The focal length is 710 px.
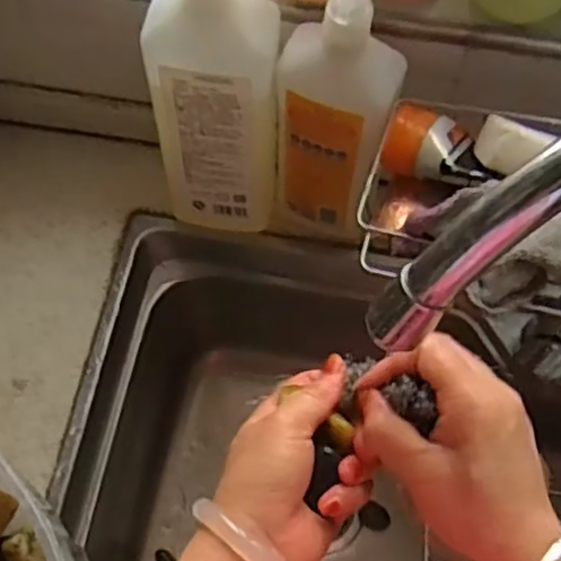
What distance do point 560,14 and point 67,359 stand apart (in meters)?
0.481

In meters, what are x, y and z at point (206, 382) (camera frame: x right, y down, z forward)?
(-0.086, 0.118, 0.807)

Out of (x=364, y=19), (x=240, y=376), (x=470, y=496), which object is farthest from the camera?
(x=240, y=376)

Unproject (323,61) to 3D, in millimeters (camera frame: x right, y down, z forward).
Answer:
(28, -146, 513)

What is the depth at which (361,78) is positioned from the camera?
1.709 feet

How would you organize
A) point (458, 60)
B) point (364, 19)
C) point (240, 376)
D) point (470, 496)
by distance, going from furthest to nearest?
1. point (240, 376)
2. point (458, 60)
3. point (364, 19)
4. point (470, 496)

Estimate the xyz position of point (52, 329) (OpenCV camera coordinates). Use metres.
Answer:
(-0.210, 0.045, 0.644)

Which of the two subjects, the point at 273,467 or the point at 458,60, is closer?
the point at 273,467

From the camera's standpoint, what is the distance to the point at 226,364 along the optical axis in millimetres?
812

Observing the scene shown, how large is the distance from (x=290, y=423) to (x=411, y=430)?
0.204ft

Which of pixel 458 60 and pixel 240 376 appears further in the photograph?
pixel 240 376

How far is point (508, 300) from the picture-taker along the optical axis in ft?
1.504

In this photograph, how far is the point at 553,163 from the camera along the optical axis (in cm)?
28.4

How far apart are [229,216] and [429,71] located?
0.676 ft

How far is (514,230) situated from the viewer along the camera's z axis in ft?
1.015

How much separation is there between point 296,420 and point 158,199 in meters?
0.393

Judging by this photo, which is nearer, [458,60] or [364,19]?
[364,19]

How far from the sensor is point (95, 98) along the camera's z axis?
70.7 centimetres

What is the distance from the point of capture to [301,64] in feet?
1.731

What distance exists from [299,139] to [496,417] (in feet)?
1.003

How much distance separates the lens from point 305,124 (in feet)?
1.848

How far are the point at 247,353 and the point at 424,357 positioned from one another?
0.462m

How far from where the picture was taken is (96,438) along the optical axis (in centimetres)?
61.7
